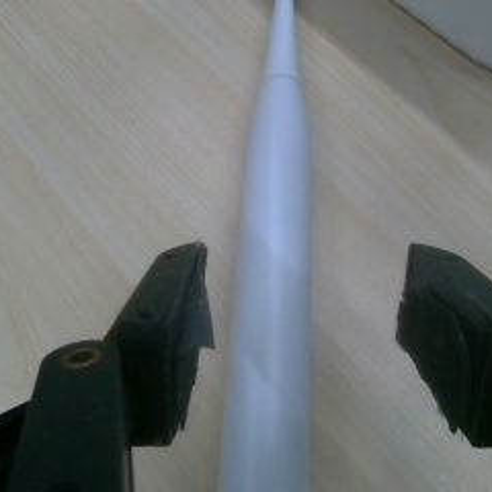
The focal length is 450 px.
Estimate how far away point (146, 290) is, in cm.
8.0
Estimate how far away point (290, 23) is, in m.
0.196
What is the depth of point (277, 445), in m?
0.111
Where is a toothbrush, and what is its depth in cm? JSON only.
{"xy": [265, 427], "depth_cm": 11.3}
